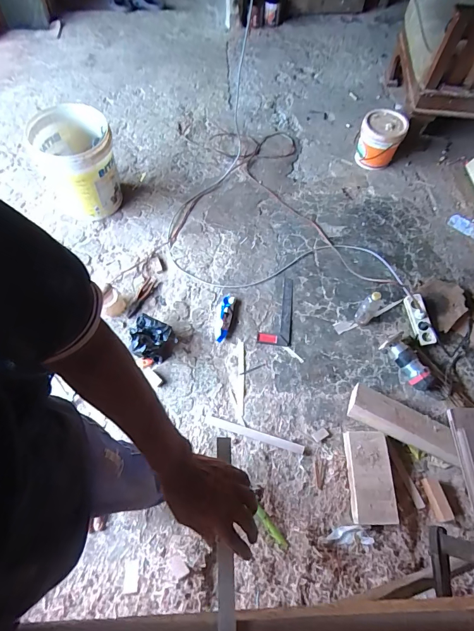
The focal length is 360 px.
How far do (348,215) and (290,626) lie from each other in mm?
1504

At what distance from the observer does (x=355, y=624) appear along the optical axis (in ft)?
1.57

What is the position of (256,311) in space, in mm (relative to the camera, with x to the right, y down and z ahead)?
(78, -16, 1427)

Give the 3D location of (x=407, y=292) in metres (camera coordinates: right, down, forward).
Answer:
(0.669, -0.090, 1.416)

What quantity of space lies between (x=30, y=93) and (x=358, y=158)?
1.72m

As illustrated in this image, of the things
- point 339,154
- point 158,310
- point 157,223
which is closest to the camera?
point 158,310

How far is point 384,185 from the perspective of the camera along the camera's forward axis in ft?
5.59

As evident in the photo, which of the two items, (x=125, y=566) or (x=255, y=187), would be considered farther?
(x=255, y=187)

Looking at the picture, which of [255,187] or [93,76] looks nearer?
[255,187]

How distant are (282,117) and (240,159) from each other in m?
0.38

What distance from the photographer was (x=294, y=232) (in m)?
1.59

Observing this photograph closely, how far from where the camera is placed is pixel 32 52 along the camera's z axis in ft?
6.69

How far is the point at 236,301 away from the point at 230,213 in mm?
456

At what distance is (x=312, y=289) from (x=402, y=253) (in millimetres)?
435

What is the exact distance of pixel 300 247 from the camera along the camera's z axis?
5.150 ft

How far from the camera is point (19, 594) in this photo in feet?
1.20

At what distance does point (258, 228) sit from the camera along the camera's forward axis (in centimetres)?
158.4

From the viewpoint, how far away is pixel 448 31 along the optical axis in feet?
4.73

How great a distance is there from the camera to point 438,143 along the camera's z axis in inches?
70.18

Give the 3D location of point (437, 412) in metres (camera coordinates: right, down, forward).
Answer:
(0.698, 0.340, 1.258)

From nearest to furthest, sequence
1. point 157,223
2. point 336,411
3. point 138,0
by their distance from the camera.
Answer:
point 336,411 < point 157,223 < point 138,0

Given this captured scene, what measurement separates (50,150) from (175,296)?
0.75 m

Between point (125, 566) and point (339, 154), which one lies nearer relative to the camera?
point (125, 566)
